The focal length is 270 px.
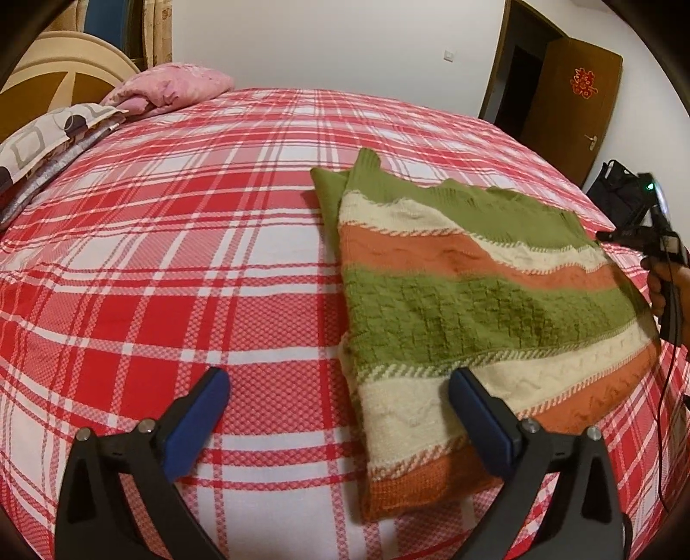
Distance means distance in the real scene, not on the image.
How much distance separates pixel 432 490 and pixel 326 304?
10.7 cm

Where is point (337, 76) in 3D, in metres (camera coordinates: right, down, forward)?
(0.003, -1.520, 1.388)

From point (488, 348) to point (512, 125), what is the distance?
432.6 cm

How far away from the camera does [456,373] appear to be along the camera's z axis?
98 mm

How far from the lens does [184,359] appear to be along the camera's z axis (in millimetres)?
111

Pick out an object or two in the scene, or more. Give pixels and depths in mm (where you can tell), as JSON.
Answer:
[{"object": "black bag", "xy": [616, 198]}, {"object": "patterned pillow", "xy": [47, 133]}, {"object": "pink pillow", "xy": [172, 86]}, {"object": "striped knit sweater", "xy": [465, 297], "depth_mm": 128}, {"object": "red plaid bed", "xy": [172, 258], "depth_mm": 155}, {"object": "brown door", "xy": [569, 107]}]

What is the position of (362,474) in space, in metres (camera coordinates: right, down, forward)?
(0.010, 0.073, 0.088)

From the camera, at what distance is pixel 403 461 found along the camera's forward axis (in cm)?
7.7

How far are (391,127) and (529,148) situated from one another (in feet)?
8.926

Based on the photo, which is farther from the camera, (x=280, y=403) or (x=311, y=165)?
(x=311, y=165)

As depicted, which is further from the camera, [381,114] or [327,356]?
[381,114]

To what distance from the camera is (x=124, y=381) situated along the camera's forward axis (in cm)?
9.5

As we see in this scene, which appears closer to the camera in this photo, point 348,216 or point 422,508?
point 422,508

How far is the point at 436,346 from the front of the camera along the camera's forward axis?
0.112 m

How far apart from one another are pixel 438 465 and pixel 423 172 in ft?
1.089

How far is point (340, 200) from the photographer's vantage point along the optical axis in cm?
18.6

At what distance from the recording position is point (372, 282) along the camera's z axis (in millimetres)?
126

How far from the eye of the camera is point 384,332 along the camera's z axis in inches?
4.31
